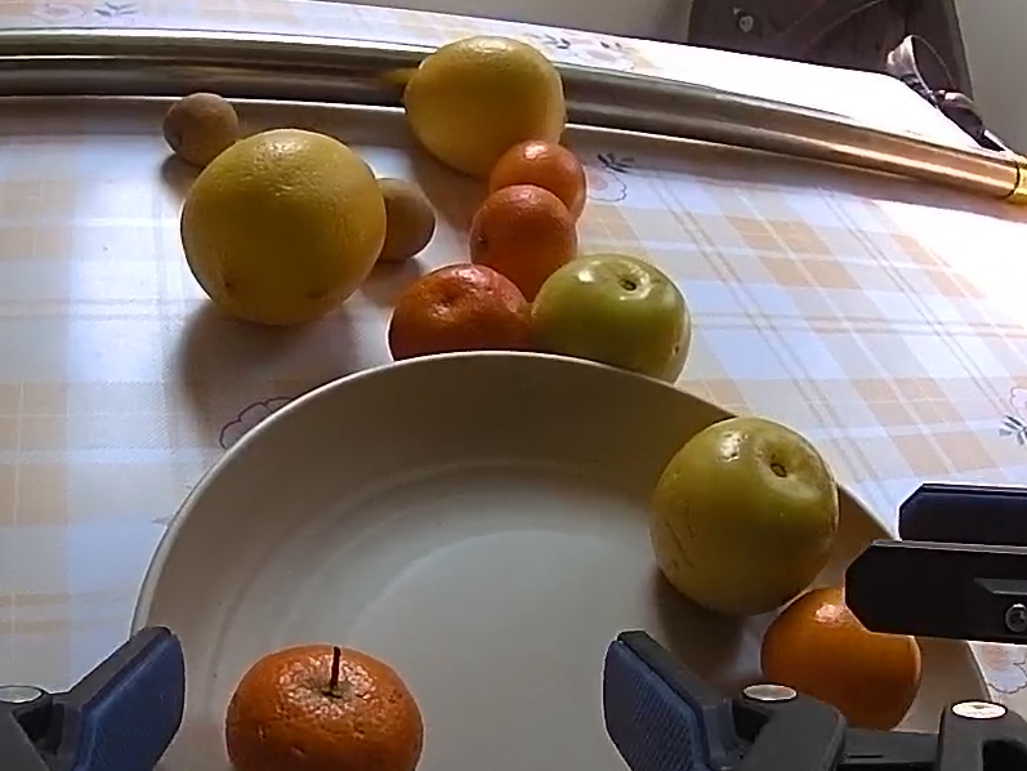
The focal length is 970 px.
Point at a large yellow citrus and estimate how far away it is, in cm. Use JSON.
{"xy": [281, 224], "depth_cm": 25.1}
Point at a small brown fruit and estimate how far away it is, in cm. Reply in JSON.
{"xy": [202, 126], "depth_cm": 32.8}
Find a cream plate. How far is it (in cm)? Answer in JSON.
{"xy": [446, 516], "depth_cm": 23.5}
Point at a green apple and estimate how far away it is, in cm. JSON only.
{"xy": [746, 499], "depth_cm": 20.6}
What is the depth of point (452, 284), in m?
0.260
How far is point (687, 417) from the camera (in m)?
0.253
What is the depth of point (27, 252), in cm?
28.7
